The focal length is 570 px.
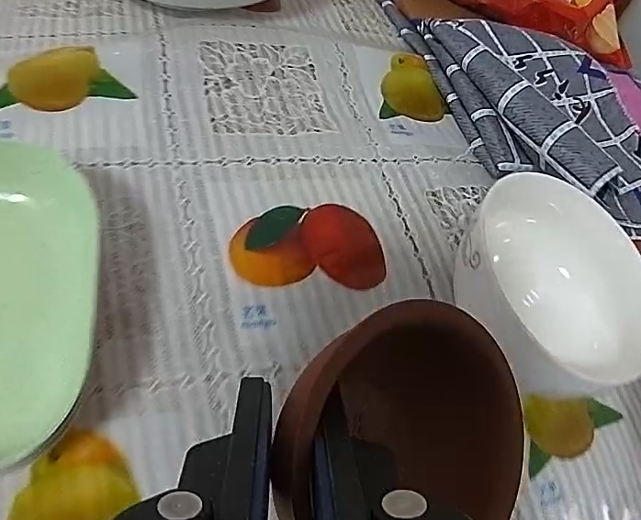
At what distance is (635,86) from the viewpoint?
45.9cm

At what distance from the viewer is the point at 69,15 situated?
334 millimetres

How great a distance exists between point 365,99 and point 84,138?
0.623 feet

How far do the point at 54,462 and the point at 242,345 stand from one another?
99 mm

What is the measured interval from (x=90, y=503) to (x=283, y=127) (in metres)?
0.234

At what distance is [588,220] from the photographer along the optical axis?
301 mm

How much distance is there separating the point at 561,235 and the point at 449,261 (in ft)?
0.224

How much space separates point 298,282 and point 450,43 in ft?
0.720

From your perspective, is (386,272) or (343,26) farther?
(343,26)

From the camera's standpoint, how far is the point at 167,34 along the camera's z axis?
0.344 metres

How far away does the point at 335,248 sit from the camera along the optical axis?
0.977ft

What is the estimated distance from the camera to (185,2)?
34.3 cm

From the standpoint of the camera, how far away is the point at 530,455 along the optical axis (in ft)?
0.873

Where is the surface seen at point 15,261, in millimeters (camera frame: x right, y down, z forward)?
(-130, 1, 217)

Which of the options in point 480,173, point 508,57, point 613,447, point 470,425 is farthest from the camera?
point 508,57

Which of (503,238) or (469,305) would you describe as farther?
(503,238)

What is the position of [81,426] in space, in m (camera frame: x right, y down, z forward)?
(-0.096, 0.068, 0.208)

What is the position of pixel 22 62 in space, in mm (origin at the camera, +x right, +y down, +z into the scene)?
(-176, -118, 288)

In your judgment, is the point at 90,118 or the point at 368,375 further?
the point at 90,118

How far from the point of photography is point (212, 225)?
280mm

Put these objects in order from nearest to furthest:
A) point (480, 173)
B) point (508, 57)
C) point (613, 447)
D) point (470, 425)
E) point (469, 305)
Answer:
point (470, 425)
point (469, 305)
point (613, 447)
point (480, 173)
point (508, 57)

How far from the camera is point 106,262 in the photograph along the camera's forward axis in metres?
0.250

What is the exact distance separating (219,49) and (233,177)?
105 mm
